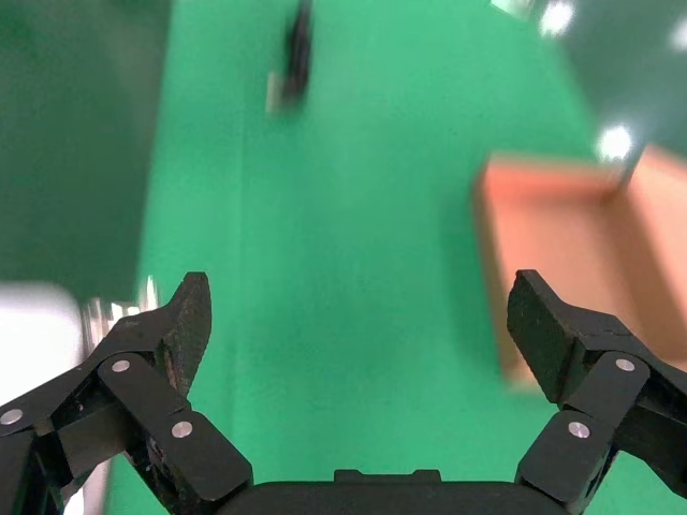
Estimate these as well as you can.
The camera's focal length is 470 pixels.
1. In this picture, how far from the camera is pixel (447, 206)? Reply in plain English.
From the lens, pixel (447, 206) is about 49 cm away.
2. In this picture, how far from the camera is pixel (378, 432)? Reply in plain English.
From the lens, pixel (378, 432) is about 37 cm away.
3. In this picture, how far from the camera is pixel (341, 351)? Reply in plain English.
From the lens, pixel (341, 351) is about 40 cm away.
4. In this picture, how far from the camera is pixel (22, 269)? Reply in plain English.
From the lens, pixel (22, 269) is about 40 cm away.
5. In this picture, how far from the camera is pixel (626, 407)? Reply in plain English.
From the lens, pixel (626, 407) is about 9 cm away.
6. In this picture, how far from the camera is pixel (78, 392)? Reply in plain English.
From the lens, pixel (78, 392) is about 9 cm away.
